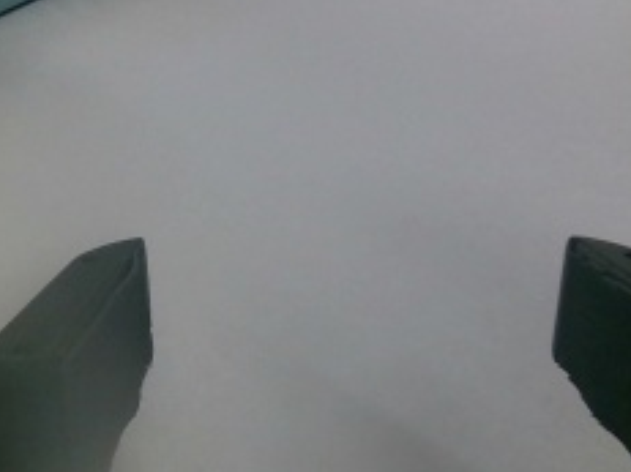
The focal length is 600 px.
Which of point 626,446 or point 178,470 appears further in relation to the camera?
point 178,470

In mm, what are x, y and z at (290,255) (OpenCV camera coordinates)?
(-8, 6, 186)

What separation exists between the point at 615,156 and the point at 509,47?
77mm

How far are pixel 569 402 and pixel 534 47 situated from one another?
0.16 m

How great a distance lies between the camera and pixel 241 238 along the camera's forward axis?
192 millimetres

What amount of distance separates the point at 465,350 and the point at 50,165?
16.9 centimetres

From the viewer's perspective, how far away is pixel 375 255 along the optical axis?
18.3 cm

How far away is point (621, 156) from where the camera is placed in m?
0.20

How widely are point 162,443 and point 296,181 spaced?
99 millimetres

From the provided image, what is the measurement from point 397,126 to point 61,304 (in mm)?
169

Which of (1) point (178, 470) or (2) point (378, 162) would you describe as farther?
(2) point (378, 162)

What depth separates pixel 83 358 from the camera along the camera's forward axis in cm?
6.9

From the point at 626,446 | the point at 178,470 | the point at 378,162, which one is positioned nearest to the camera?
the point at 626,446

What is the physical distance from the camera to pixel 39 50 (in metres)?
0.29

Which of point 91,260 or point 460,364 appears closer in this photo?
point 91,260

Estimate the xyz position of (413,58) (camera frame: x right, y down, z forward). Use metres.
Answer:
(0.042, -0.076, 0.256)

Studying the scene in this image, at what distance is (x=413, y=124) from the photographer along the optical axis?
0.23 metres

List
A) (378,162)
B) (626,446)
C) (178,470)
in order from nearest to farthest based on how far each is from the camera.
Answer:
(626,446) < (178,470) < (378,162)

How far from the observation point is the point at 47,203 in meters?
0.21

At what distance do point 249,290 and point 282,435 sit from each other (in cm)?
4.7

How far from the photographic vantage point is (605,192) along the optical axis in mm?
193

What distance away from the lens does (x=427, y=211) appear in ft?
0.64

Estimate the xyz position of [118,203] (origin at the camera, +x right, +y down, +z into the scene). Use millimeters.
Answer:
(-70, -12, 210)
